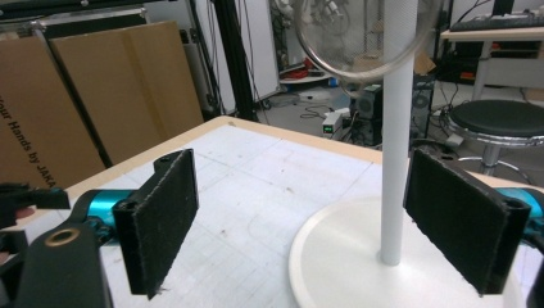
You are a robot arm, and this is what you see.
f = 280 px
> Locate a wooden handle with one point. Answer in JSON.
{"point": null}
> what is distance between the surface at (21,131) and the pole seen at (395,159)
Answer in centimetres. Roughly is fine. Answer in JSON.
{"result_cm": 191}
